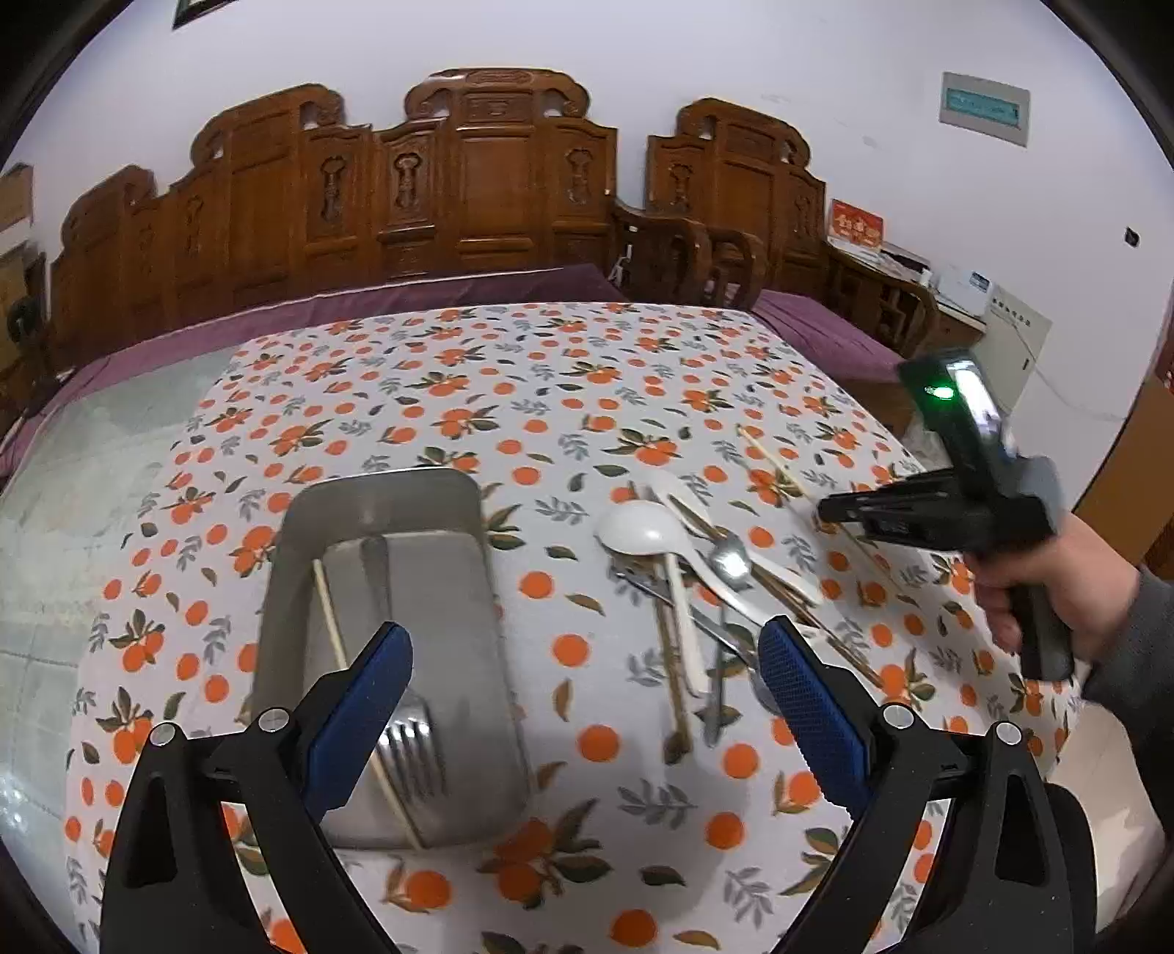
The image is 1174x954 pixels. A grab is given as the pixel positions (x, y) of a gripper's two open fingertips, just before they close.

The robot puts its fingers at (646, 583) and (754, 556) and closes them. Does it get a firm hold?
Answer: Yes

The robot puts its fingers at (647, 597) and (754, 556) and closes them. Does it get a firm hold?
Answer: Yes

